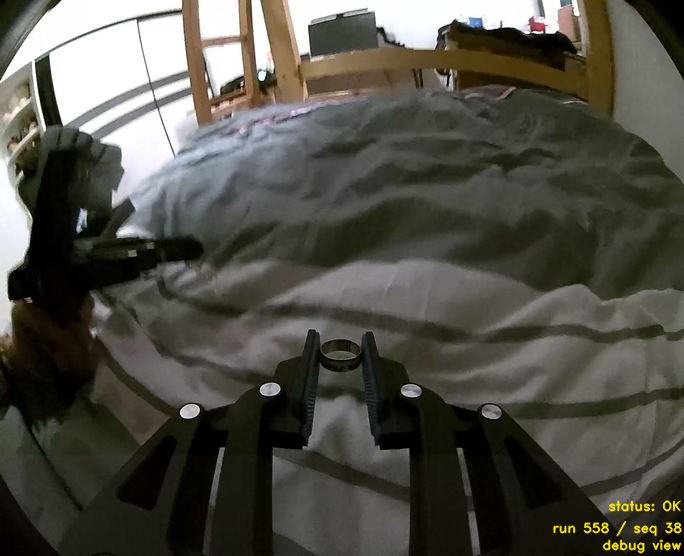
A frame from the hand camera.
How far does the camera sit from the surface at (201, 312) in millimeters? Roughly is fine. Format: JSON {"estimate_mm": 202}
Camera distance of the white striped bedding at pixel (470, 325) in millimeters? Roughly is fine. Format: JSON {"estimate_mm": 140}
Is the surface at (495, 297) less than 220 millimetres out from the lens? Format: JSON {"estimate": true}
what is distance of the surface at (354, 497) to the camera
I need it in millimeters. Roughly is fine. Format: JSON {"estimate_mm": 95}
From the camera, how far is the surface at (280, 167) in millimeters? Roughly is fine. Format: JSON {"estimate_mm": 364}
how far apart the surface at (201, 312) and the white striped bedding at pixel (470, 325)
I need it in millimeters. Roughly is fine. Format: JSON {"estimate_mm": 205}
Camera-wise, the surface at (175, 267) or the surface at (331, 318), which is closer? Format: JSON {"estimate": "surface at (331, 318)"}
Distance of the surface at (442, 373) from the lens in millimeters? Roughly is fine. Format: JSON {"estimate_mm": 129}
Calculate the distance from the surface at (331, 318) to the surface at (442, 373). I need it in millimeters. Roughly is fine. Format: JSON {"estimate_mm": 72}
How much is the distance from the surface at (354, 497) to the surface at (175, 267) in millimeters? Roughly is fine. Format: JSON {"estimate_mm": 267}
